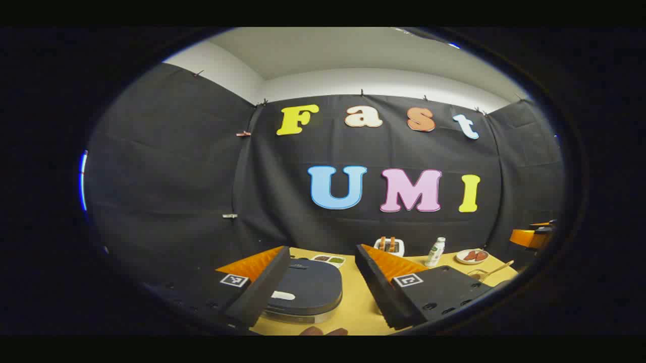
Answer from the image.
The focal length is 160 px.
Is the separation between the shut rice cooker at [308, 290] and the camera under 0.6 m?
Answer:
Yes.
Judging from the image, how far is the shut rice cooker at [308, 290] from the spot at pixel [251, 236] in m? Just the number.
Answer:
0.856
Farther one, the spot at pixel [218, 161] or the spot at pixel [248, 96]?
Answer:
spot at pixel [248, 96]
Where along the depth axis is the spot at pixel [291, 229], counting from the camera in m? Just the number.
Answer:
0.934
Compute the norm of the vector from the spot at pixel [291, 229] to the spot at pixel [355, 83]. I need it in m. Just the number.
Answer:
1.294
